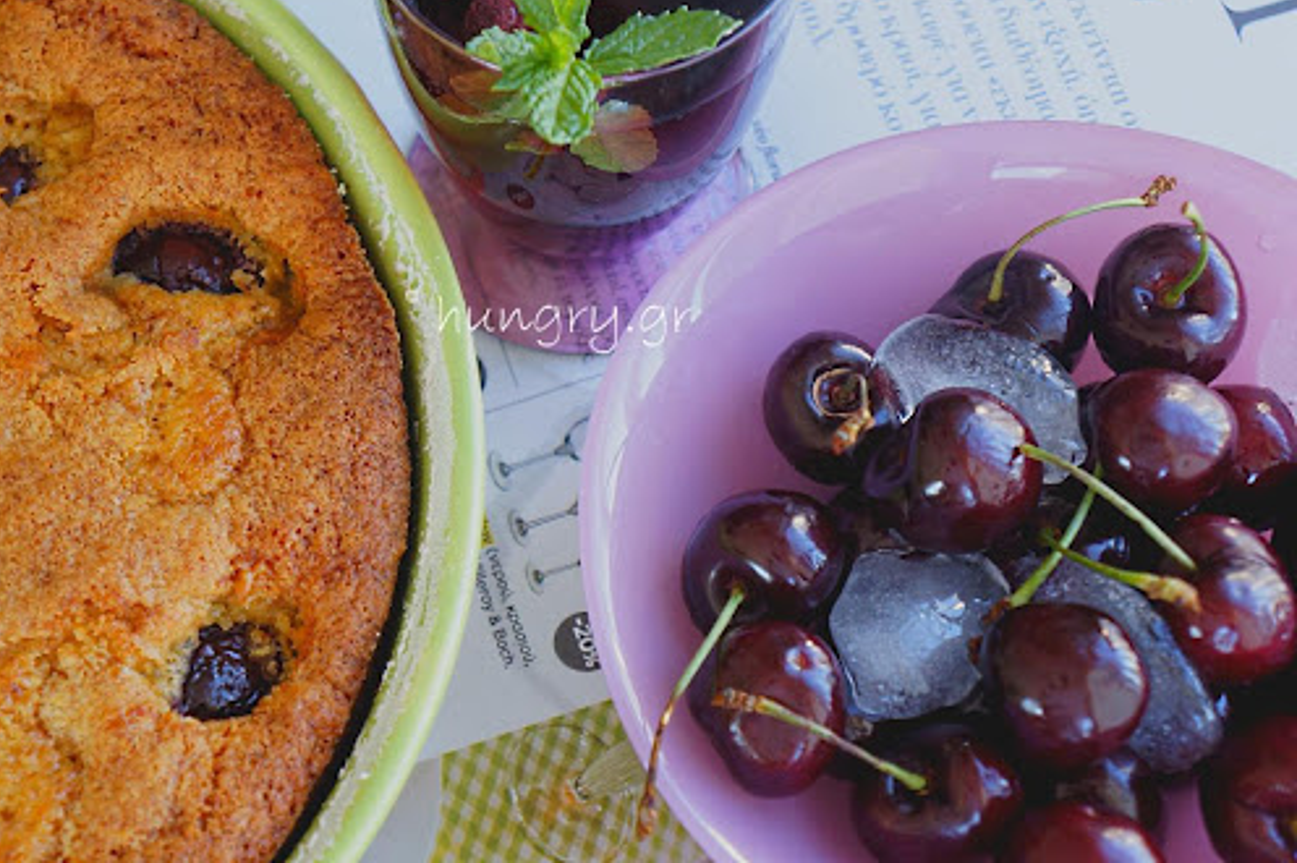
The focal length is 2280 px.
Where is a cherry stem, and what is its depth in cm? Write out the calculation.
Pixel: (681, 689)
Opposite edges: (636, 835), (733, 589)
Size in pixels = √((733 − 636)² + (835 − 589)²) = 264 px
Real size ≈ 3.7 cm
Depth = focal length × real size ÷ size in pixels = 2280 × 3.7 ÷ 264 = 32.0 cm
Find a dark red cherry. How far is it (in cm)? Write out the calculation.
Pixel: (958, 472)
Opposite edges: (874, 498), (1034, 438)
Size in pixels = √((1034 − 874)² + (498 − 438)²) = 171 px
Real size ≈ 2.4 cm
Depth = focal length × real size ÷ size in pixels = 2280 × 2.4 ÷ 171 = 32.0 cm
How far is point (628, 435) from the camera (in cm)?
34.6
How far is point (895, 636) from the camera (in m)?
0.326
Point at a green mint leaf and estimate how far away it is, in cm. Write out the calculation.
Pixel: (657, 40)
Opposite edges: (587, 58), (736, 19)
Size in pixels = √((736 − 587)² + (58 − 19)²) = 154 px
Real size ≈ 2.2 cm
Depth = focal length × real size ÷ size in pixels = 2280 × 2.2 ÷ 154 = 32.6 cm
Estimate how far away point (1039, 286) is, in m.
0.339
